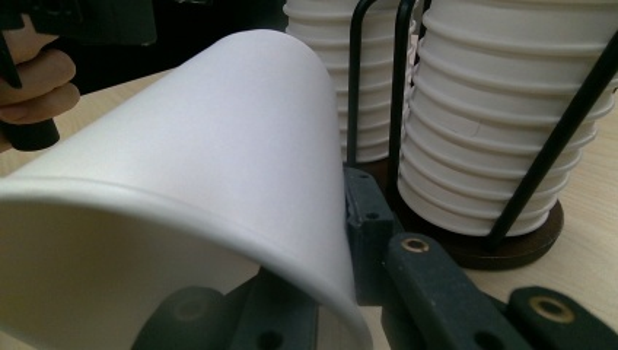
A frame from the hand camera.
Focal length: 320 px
Between pixel (577, 63) and pixel (413, 94), the one lying at greater depth is pixel (413, 94).
From where the picture was taken, pixel (598, 168) is about 23.2 centimetres away.
The range from the camera to pixel (421, 183) is 17.3 centimetres.
